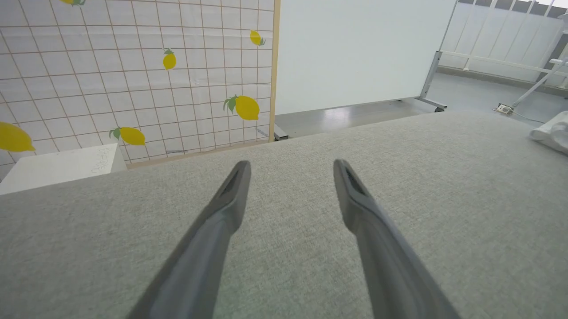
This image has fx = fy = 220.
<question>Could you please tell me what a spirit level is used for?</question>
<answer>Checking whether a surface is level</answer>
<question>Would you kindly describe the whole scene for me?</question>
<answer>Two dark gripper fingers reach out over a wide, mostly bare grey surface. Behind it stand a white grid-patterned panel with yellow lemons and a plain pale panel. A white boxy object sits at the left, and a white railing and some pale crumpled material can be seen at the right.</answer>
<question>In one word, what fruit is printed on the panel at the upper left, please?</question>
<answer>Lemon</answer>
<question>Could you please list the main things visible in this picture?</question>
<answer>Gripper fingers, grey surface, patterned panel, white box, pale panel, railing</answer>
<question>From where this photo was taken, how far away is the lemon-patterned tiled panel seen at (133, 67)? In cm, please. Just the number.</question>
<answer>52.5</answer>
